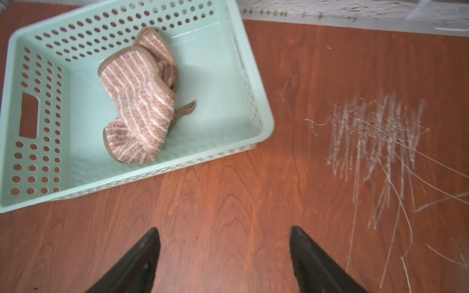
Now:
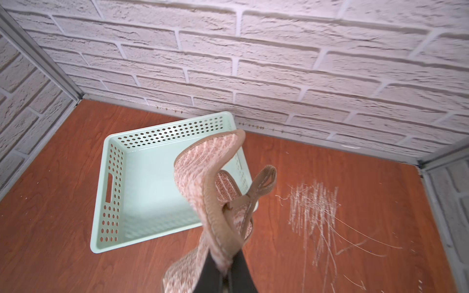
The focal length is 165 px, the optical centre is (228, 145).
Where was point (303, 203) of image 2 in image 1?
[356, 129]
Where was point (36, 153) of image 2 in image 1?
out of view
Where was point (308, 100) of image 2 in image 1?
out of view
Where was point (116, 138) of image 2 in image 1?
[33, 38]
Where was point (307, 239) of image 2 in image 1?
[360, 187]
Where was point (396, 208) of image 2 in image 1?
out of view
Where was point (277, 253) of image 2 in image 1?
[306, 209]
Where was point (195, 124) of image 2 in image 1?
out of view
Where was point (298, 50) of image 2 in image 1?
out of view
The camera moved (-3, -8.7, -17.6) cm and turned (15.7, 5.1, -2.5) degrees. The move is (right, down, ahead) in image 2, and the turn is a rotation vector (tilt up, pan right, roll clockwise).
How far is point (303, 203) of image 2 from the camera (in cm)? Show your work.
In image 1: (356, 129)
Lens distortion: small
Without the rotation = (356, 129) rotated by (-15.7, -5.1, 2.5) degrees = (335, 179)
Parallax in x = 335 - 303 = 32 px
Pixels from centre = 335 - 228 = 107 px
Depth = (focal length * move right - pixels from centre * move ahead) / parallax = (165 * (-3) - 107 * (-17.6)) / 32 = (-495 - (-1883.2)) / 32 = 1388.2 / 32 = 43.4 cm
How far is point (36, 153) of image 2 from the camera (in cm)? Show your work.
In image 1: out of view, so can't triangulate
Depth: about 56.0 cm
